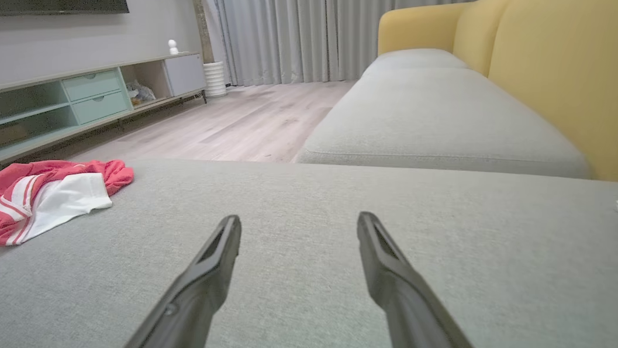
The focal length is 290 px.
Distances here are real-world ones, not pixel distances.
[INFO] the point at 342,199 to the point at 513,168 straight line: 0.38 metres
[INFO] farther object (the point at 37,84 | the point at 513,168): the point at 37,84
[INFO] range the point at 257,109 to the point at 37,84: 1.52 metres
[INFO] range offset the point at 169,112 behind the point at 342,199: 2.55 metres
